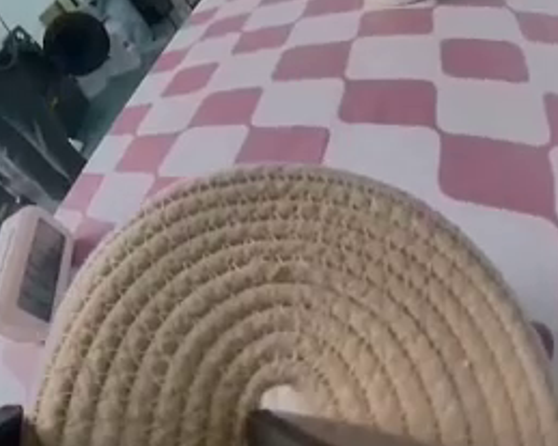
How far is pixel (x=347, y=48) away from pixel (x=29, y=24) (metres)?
~3.416 m

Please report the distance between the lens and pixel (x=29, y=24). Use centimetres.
~221.7 cm

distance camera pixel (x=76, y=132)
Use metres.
~2.096 m

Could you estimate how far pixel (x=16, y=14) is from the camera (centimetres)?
~207.5 cm

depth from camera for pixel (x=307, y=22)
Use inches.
~16.5 in

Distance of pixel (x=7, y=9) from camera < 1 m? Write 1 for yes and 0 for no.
0

